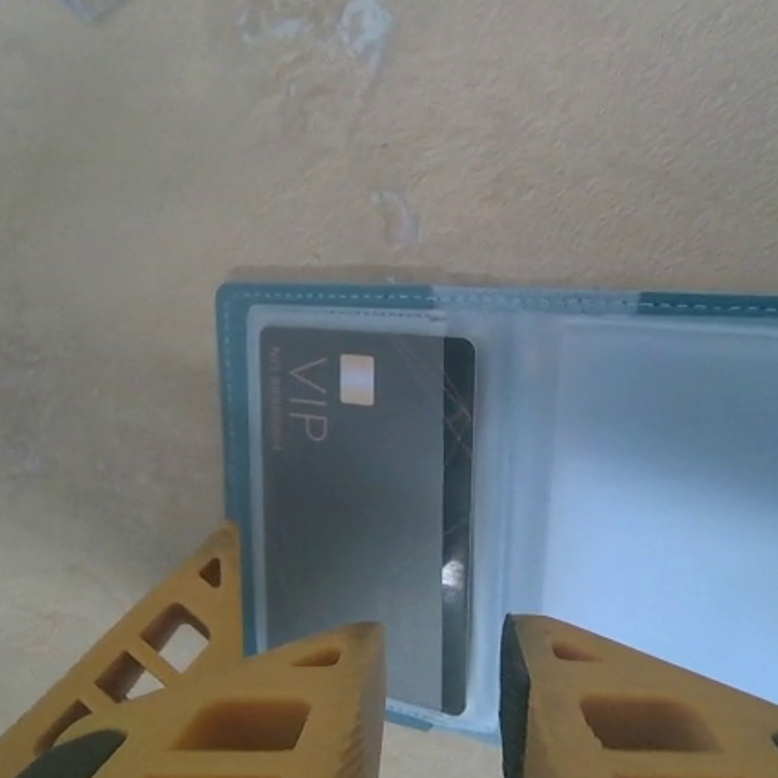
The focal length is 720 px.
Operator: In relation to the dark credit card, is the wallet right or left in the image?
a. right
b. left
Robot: a. right
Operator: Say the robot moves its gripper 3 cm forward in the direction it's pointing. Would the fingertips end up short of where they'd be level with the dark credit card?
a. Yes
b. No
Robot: a. Yes
